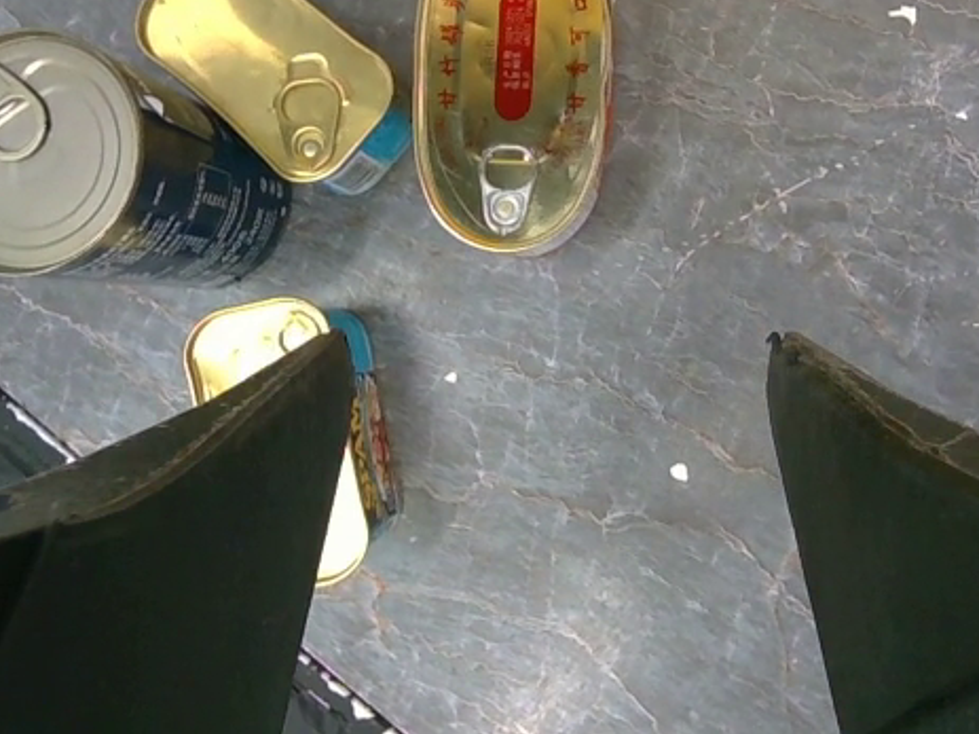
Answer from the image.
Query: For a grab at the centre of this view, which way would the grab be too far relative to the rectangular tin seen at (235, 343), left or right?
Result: right
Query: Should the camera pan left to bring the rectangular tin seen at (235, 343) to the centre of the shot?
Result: yes
